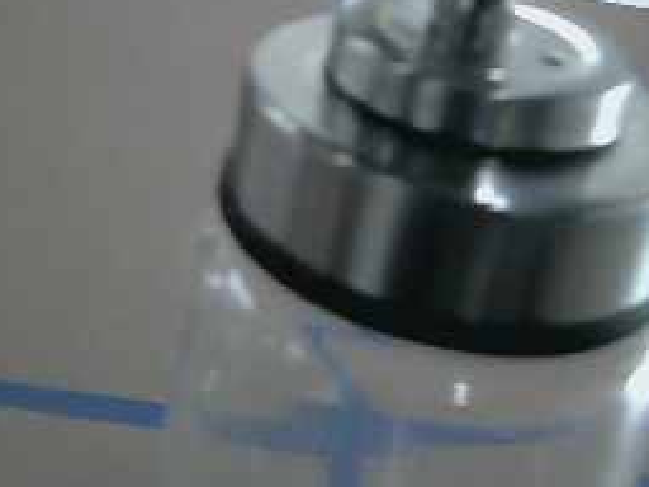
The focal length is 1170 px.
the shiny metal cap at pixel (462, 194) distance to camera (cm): 11
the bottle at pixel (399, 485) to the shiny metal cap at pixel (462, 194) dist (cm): 4
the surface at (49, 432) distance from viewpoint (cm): 31
